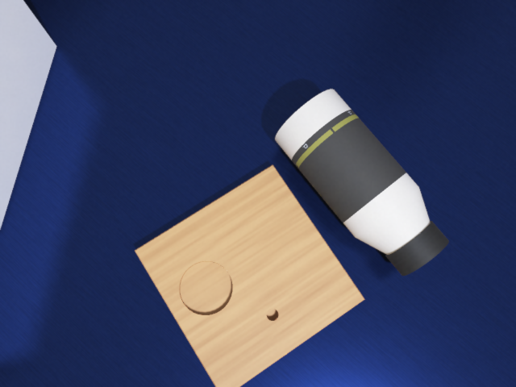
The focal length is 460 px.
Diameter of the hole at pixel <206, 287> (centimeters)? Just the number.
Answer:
2.9
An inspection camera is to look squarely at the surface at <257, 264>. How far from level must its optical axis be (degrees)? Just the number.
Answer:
90
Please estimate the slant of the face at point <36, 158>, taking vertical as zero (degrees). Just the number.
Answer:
90
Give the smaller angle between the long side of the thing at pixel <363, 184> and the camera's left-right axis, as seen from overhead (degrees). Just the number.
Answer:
52
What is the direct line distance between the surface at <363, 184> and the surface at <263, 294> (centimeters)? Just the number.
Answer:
7.9
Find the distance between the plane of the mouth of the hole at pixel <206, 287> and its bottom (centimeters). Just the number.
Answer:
0.3
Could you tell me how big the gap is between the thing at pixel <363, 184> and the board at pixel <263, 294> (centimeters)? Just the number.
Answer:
1.0
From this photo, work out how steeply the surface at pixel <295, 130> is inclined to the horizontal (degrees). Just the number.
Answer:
44
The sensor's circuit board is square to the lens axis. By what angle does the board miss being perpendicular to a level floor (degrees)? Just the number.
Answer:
77
